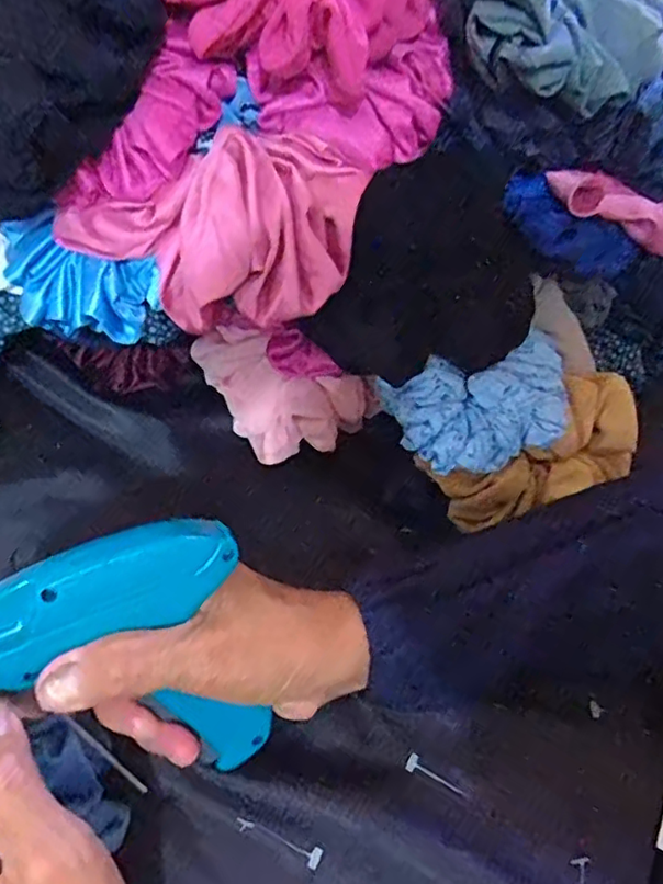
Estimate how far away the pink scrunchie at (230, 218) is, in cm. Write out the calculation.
Opposite edges: (52, 230), (353, 230)
Actual span ≈ 13.5 cm
Apparent span = 353 − 52 = 301 px
Focal length ≈ 660 px
Distance from the camera = focal length × actual span / apparent span = 660 × 13.5 / 301 = 29.6 cm
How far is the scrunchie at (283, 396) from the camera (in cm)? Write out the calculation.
Opposite edges: (253, 328), (325, 453)
Actual span ≈ 8.3 cm
Apparent span = √((325 − 253)² + (453 − 328)²) = 144 px
Distance from the camera = focal length × actual span / apparent span = 660 × 8.3 / 144 = 38.0 cm
